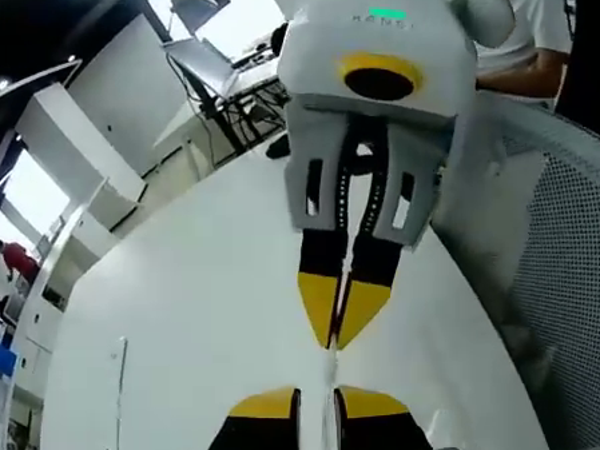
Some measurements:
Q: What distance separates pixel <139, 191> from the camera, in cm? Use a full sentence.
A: From the viewpoint of this photo, pixel <139, 191> is 404.1 centimeters away.
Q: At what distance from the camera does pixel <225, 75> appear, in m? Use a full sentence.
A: Pixel <225, 75> appears at a camera distance of 0.856 meters.
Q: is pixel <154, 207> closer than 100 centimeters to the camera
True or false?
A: false
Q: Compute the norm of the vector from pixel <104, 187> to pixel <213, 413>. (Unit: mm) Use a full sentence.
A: Going straight from pixel <104, 187> to pixel <213, 413> covers 4285 millimeters.
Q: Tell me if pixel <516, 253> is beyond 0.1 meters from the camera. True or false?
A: true
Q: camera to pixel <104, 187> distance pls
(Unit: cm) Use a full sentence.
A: Looking through the camera, pixel <104, 187> is about 343.9 centimeters away.
